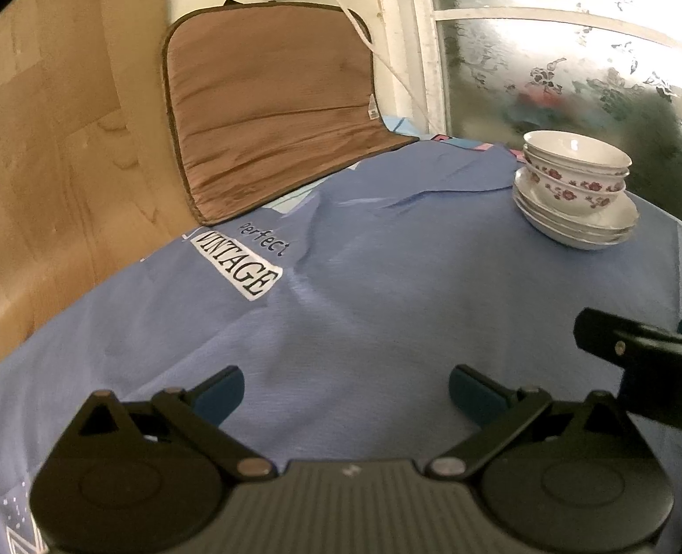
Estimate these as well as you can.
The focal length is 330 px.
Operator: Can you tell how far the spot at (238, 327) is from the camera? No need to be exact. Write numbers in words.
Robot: eight inches
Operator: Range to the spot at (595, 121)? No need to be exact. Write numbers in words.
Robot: fourteen inches
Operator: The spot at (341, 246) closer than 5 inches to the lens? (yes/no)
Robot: no
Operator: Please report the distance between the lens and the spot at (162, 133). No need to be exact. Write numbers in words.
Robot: fourteen inches
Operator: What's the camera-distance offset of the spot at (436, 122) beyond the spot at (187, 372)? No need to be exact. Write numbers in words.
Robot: seventeen inches
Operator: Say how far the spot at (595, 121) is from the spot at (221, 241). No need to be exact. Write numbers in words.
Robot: twenty-two inches
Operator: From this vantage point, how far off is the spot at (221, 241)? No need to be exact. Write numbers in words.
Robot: twelve inches
